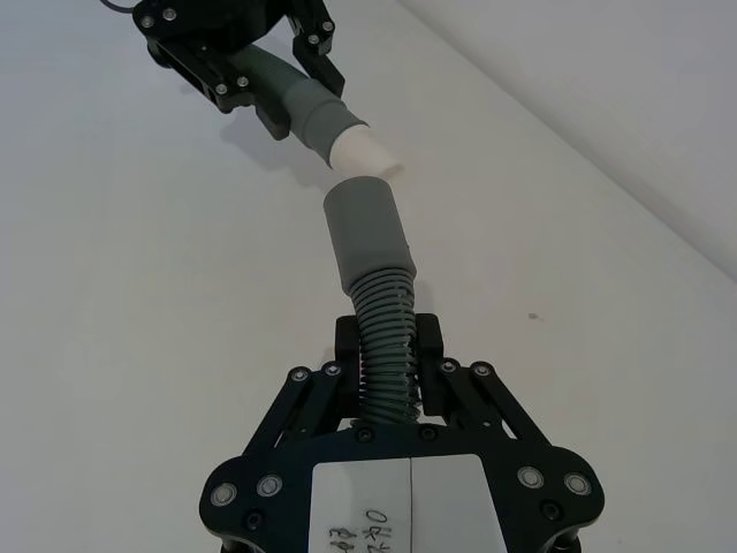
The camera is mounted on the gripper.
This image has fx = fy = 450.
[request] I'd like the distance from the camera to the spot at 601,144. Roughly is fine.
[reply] Around 35 cm.
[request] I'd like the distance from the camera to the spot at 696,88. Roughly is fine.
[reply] Around 29 cm.
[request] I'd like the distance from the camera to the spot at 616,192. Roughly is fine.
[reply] Around 32 cm.
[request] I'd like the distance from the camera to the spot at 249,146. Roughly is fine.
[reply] Around 32 cm.
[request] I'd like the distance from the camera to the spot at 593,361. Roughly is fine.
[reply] Around 25 cm.
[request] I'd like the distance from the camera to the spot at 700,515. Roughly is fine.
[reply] Around 21 cm.
